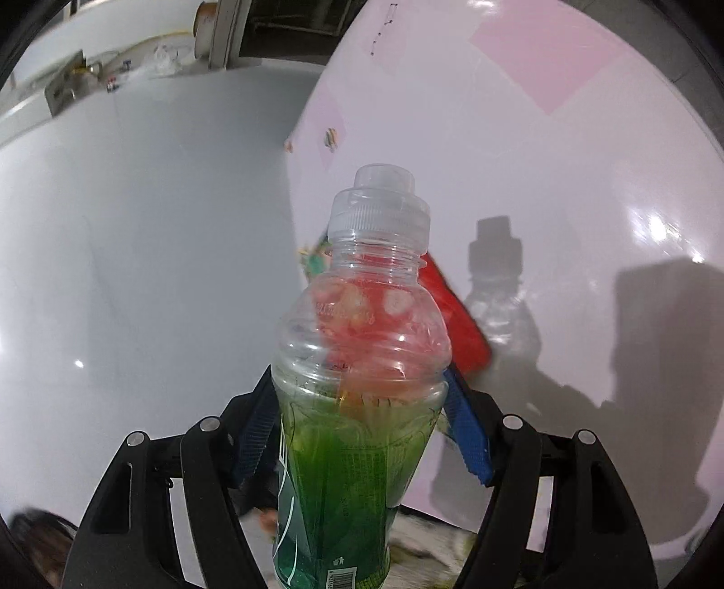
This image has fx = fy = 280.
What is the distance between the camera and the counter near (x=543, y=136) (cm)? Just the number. 10.1
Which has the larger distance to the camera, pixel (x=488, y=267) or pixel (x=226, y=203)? pixel (x=226, y=203)
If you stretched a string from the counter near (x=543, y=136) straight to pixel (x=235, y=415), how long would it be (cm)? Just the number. 18.1
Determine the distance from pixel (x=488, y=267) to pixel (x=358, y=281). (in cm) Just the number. 9.4
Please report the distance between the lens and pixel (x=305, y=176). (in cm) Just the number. 49.6
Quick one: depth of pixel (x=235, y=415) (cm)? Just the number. 7.8
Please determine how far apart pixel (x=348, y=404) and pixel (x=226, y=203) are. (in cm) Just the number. 64.0
